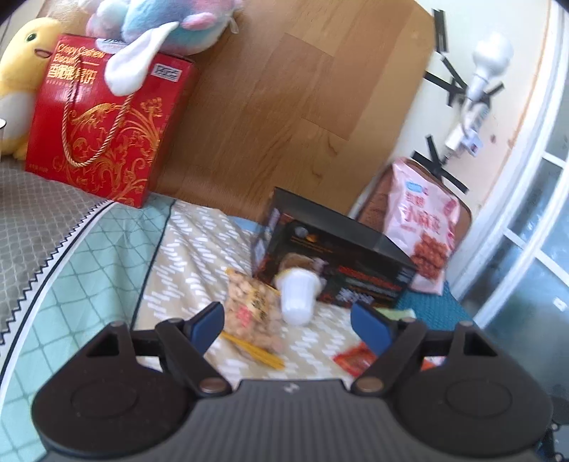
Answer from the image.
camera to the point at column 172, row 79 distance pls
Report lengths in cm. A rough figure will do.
About 24 centimeters
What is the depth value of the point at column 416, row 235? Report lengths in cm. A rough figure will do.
About 45 centimeters
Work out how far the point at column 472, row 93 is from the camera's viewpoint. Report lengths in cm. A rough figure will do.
About 34 centimeters
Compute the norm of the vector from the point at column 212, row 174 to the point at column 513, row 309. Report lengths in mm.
About 754 millimeters
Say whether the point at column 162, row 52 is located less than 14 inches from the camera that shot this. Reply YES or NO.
YES
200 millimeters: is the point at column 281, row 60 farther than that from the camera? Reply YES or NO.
YES
